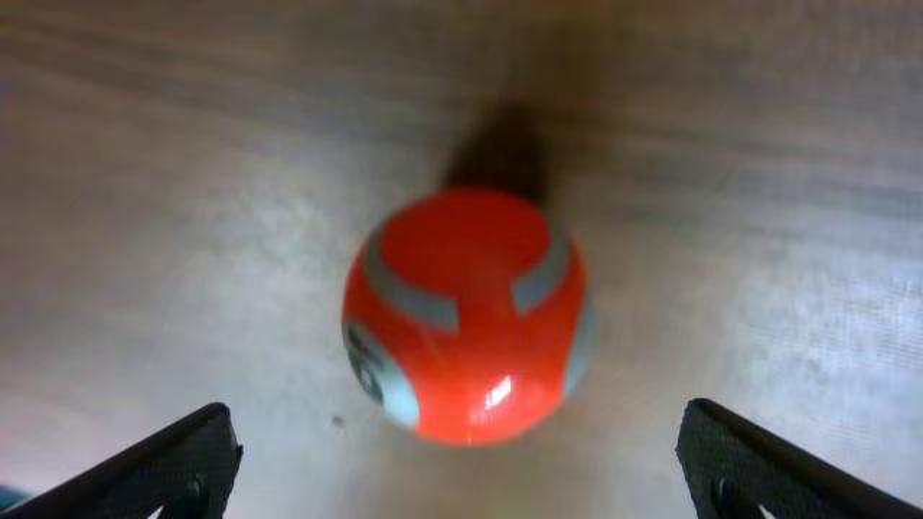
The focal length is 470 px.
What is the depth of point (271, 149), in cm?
14.1
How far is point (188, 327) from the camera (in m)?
0.206
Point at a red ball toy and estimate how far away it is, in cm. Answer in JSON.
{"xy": [469, 312], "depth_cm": 8.8}
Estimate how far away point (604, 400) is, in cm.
16.3
